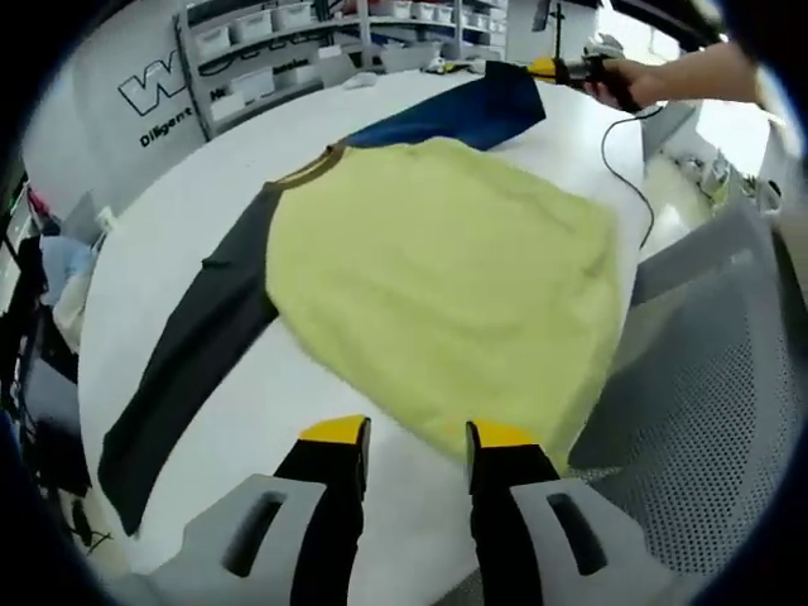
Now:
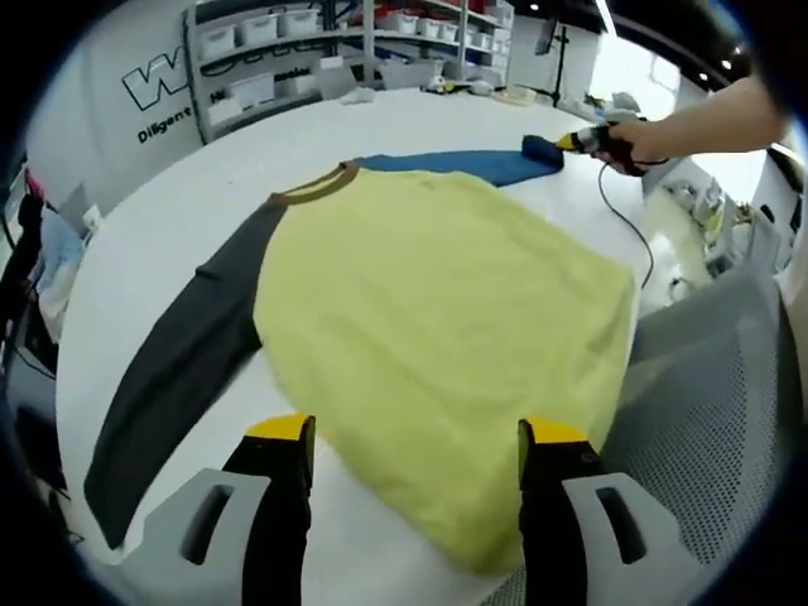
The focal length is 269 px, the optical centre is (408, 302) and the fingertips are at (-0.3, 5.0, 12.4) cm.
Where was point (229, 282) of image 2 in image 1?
[237, 265]
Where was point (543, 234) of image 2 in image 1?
[524, 182]
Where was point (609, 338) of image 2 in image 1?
[601, 264]
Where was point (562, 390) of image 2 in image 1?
[563, 311]
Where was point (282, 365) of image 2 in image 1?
[302, 327]
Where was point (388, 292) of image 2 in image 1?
[393, 248]
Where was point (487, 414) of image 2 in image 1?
[498, 337]
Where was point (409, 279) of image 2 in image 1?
[412, 234]
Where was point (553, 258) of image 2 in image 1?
[536, 201]
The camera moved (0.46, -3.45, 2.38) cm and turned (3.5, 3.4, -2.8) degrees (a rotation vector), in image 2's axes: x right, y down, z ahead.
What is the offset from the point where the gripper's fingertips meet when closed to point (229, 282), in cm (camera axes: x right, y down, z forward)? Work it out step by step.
Match in image 1: (237, 265)
Lens distortion: too large to triangulate
Depth by eye ≈ 21.4 cm
Right of the camera ≈ -17.2 cm
Down from the camera ≈ -2.0 cm
From the fingertips = (right, down, depth) - fingertips = (-17.2, -2.0, 21.4) - (-0.3, 5.0, 12.4) = (-16.9, -7.0, 9.0) cm
If I closed now, would that point be between the fingertips? no
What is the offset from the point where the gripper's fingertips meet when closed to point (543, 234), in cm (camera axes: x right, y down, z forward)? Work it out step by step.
Match in image 1: (524, 182)
Lens distortion: too large to triangulate
Depth by eye ≈ 27.4 cm
Right of the camera ≈ 15.5 cm
Down from the camera ≈ -7.9 cm
From the fingertips = (right, down, depth) - fingertips = (15.5, -7.9, 27.4) - (-0.3, 5.0, 12.4) = (15.8, -12.9, 15.0) cm
If I closed now, would that point be between the fingertips? no
